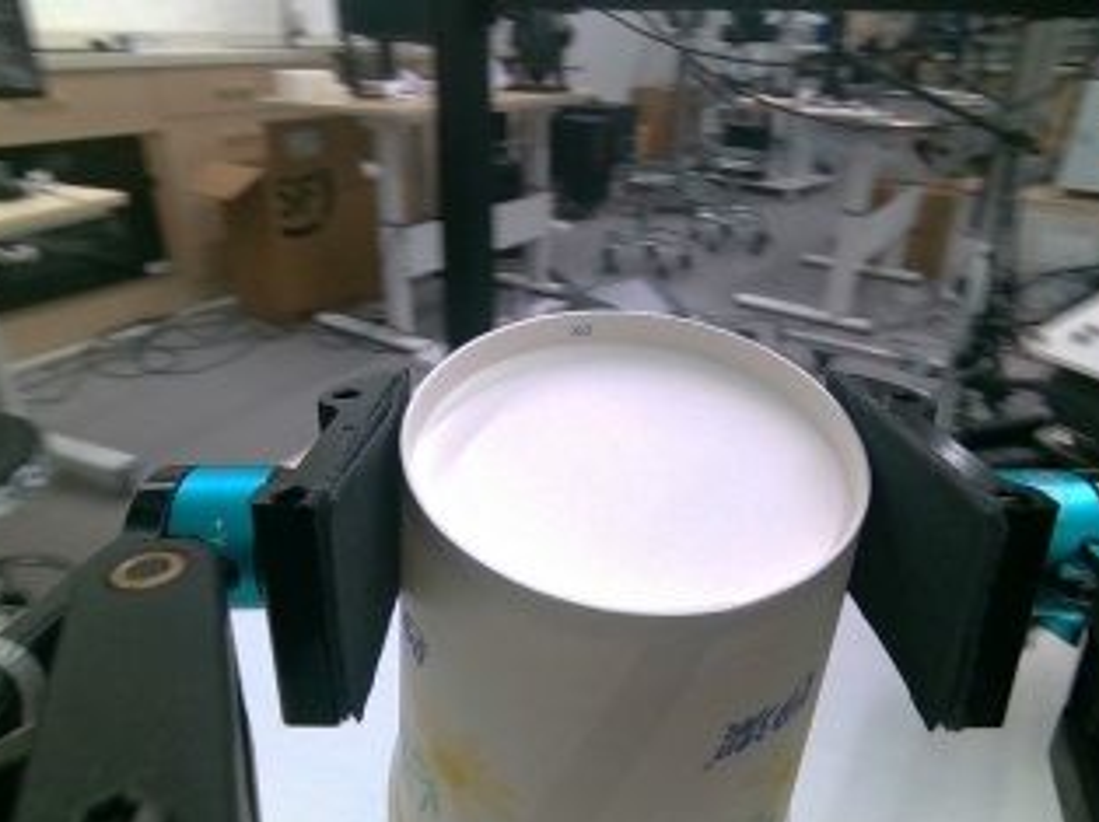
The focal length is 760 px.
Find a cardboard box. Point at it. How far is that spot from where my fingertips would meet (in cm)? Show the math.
Where the fingertips would meet: pixel (614, 469), depth ≈ 11.4 cm
Cardboard box: pixel (299, 197), depth ≈ 246.5 cm
Ahead = object depth − fingertip depth = 246.5 − 11.4 = 235.1 cm
Right of the fingertips ≈ -82.5 cm
Down from the fingertips ≈ -72.8 cm
Total distance = √(ahead² + right² + down²) = √(235.1² + (-82.5)² + (-72.8)²) = 259.6 cm
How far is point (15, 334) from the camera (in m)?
2.29
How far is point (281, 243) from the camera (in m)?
2.46
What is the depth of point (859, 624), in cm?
44.0
